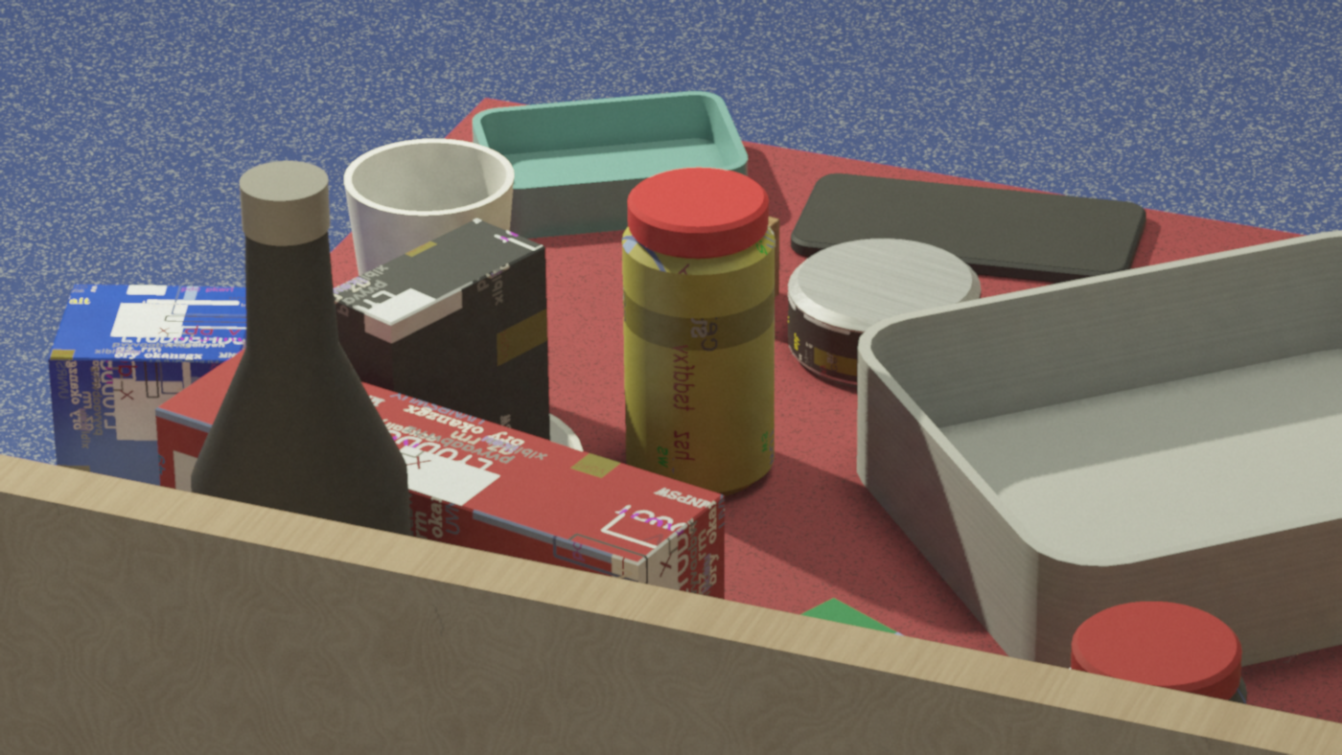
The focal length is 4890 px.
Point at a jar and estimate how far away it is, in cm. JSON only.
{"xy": [700, 329], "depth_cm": 201.6}
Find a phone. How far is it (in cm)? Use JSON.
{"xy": [976, 225], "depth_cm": 226.3}
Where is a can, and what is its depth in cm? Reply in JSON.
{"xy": [866, 297], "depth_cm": 214.4}
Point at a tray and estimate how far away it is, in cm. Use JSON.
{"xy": [602, 154], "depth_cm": 234.3}
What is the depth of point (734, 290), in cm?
201.1
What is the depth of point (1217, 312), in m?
2.134
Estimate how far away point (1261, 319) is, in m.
2.144
